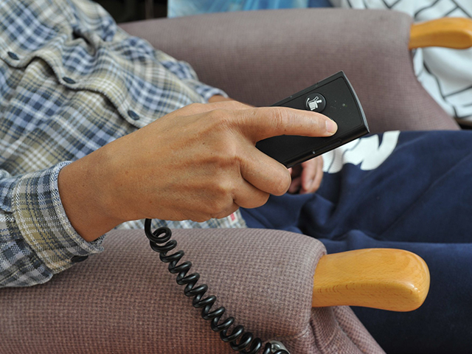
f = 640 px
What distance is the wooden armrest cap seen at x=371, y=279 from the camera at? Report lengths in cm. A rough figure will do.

Around 52cm.

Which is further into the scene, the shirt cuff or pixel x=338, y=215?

Pixel x=338, y=215 is more distant.

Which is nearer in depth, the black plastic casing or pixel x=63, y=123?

I'd say the black plastic casing.

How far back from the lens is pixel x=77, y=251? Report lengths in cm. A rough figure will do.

It's about 59cm away.

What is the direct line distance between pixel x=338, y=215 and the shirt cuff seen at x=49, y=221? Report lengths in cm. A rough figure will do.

My estimate is 38cm.

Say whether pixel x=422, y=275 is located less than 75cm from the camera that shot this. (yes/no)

Yes

